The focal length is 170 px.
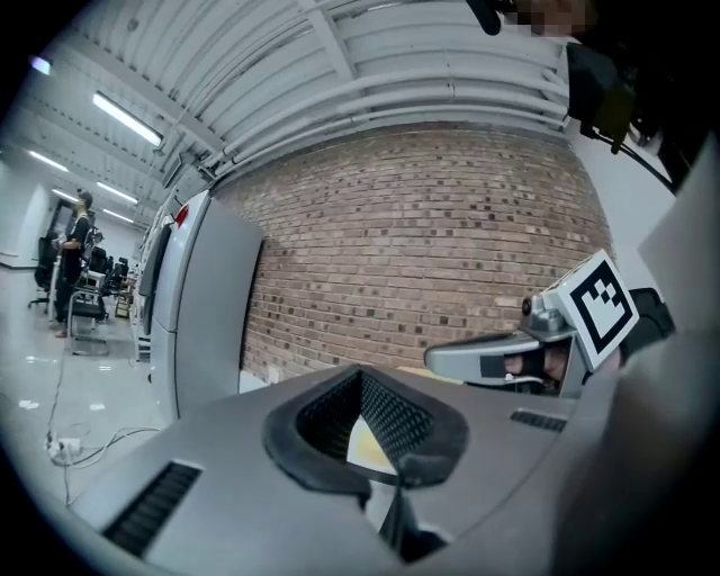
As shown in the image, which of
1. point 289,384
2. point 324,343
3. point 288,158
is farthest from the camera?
point 288,158

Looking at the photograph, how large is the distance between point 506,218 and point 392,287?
78.8 centimetres

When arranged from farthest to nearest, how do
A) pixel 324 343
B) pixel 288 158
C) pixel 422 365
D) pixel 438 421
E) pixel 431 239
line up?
pixel 288 158, pixel 324 343, pixel 431 239, pixel 422 365, pixel 438 421

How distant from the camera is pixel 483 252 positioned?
775mm

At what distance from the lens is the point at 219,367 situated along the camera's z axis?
3.031ft

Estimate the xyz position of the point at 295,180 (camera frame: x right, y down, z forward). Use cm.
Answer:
(-57.5, -96.5, 136.0)

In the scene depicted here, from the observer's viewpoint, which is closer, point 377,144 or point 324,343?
point 324,343

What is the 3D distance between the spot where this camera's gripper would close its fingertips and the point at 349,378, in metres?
0.020

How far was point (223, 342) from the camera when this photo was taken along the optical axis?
0.964 m

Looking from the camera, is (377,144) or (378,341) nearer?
(378,341)

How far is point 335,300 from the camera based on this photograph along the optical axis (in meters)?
0.992

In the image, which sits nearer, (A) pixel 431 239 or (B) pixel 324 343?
(A) pixel 431 239

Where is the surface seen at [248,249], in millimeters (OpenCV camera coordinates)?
(-821, -274, 1126)

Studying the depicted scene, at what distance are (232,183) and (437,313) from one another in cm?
291.3

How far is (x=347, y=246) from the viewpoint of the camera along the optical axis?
103.7 cm

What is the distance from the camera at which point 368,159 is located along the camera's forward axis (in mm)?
1138

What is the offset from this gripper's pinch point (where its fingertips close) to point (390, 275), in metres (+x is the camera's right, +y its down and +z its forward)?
(0.171, -0.112, 0.807)

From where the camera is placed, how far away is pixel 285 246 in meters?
1.217

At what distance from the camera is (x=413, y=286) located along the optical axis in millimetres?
866

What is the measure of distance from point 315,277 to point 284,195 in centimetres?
91.1

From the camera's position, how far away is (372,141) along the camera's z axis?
3.850ft

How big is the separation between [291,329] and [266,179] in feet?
5.368

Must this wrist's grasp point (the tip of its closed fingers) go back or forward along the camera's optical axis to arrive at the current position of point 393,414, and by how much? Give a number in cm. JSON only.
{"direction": "back", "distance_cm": 3.6}

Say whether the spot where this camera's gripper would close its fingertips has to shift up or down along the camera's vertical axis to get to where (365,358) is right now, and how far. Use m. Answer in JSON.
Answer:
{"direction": "down", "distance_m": 0.338}

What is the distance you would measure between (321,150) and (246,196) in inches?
39.09

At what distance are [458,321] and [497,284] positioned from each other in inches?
11.24

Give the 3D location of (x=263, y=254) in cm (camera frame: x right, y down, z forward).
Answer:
(-77.6, -25.5, 128.3)
